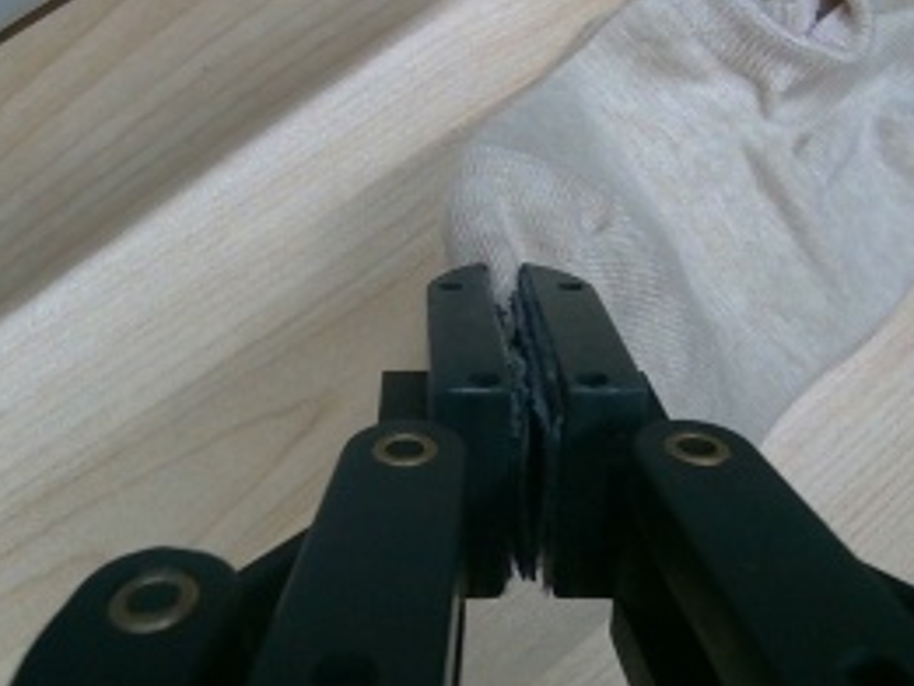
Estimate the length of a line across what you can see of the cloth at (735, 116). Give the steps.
Actual size ≈ 8.7 cm
Edges: (628, 5), (905, 293)
Size in pixels = √((905 − 628)² + (293 − 5)²) = 400 px
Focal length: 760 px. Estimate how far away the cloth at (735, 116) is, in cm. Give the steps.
Depth = focal length × actual size ÷ size in pixels = 760 × 8.7 ÷ 400 = 16.5 cm
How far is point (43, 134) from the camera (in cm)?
14.7
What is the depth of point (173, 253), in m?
0.15
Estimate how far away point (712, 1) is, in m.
0.16
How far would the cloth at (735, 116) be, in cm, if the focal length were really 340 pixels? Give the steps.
Depth = focal length × actual size ÷ size in pixels = 340 × 8.7 ÷ 400 = 7.4 cm
